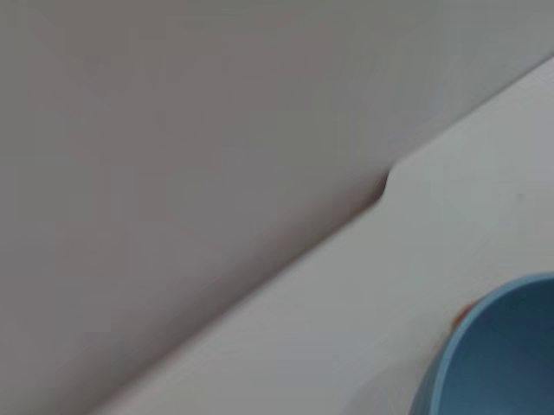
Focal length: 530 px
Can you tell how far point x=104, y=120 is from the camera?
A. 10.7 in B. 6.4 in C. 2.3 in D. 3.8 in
A.
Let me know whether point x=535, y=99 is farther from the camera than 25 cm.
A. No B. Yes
B.
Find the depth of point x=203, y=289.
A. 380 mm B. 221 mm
A.
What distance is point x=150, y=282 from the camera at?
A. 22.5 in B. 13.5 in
B.
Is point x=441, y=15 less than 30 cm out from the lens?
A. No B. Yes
A.
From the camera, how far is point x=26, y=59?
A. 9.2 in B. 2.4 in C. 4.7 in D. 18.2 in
A.
